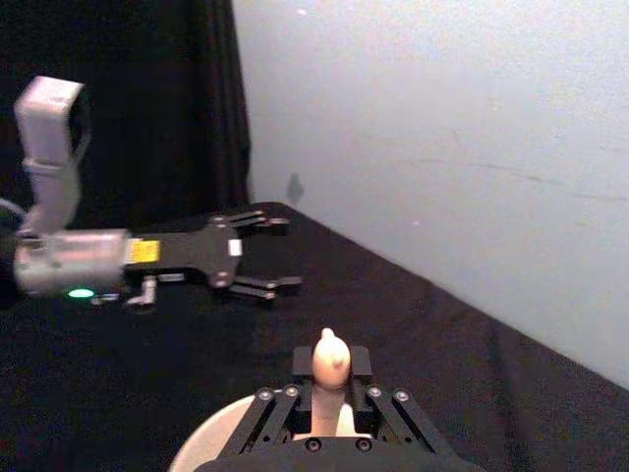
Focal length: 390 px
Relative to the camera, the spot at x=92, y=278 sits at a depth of 31.0 centimeters.
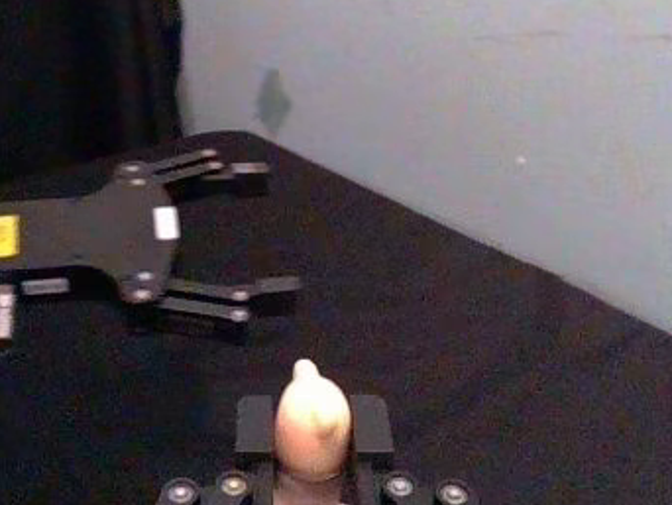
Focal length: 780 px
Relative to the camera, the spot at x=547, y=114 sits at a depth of 52.1 centimeters.
